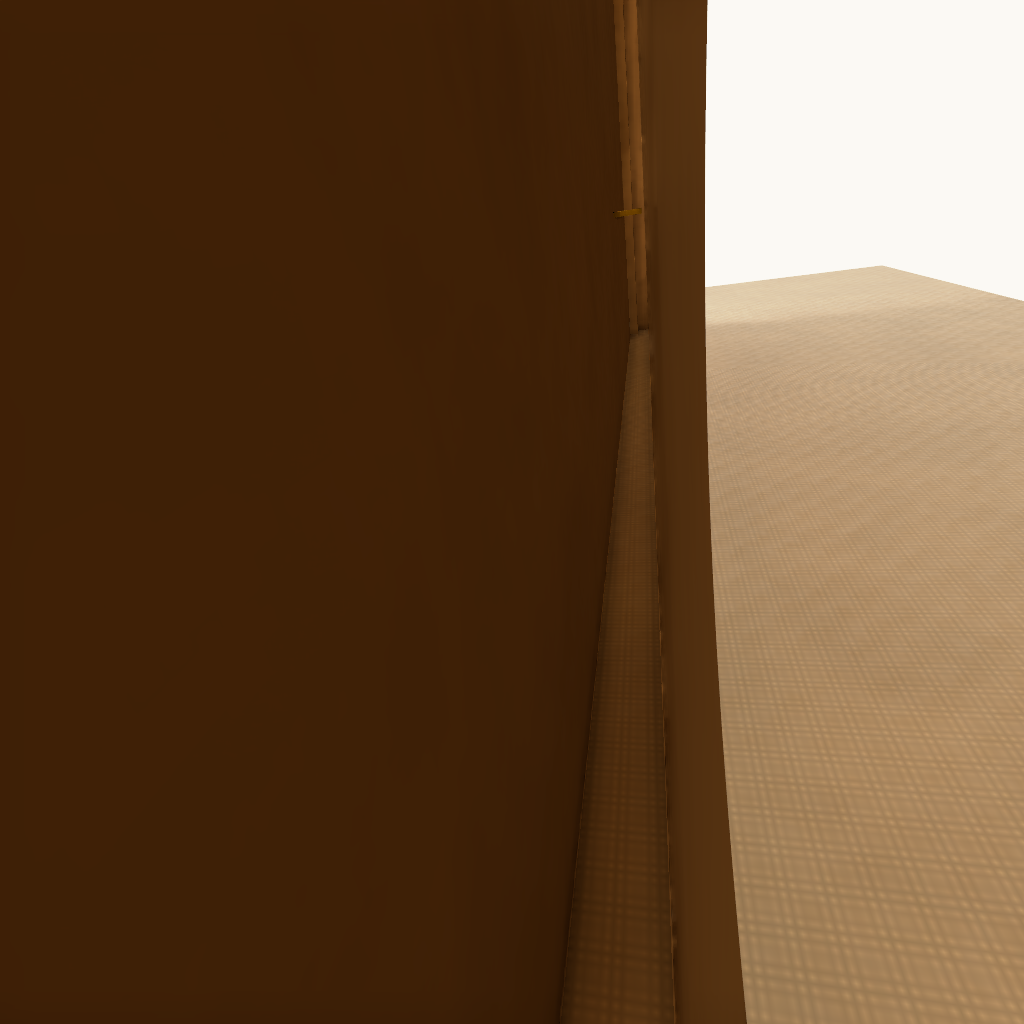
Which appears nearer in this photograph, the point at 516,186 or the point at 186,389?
the point at 186,389

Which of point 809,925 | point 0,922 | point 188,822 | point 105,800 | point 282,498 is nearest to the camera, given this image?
point 0,922

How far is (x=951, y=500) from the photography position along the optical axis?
1.425m

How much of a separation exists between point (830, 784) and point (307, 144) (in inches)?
37.09

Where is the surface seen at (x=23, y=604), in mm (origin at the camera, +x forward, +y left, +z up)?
(111, 94, -18)

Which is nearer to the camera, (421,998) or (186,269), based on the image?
(186,269)

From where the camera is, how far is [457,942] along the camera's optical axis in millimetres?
330

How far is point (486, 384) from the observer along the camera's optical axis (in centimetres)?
43.0

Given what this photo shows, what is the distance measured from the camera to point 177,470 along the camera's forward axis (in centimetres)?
14.8

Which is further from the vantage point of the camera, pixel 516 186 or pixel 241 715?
pixel 516 186

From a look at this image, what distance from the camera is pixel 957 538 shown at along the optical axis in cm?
128.0

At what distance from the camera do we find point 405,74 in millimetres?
302

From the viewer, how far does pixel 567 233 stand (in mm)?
912

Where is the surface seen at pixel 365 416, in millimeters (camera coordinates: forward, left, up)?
(246, 62, 41)

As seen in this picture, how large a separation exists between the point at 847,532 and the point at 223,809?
1.488 m

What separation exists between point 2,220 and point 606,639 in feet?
3.668

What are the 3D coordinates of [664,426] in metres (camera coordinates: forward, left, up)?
(0.083, -0.022, 0.012)

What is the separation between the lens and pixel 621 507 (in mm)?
1644

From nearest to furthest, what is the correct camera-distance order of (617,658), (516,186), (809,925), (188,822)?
(188,822), (516,186), (809,925), (617,658)

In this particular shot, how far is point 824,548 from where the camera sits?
1.319m

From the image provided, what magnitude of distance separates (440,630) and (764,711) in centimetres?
80.1

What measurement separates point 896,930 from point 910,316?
3.468 metres

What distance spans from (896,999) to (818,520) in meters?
1.034
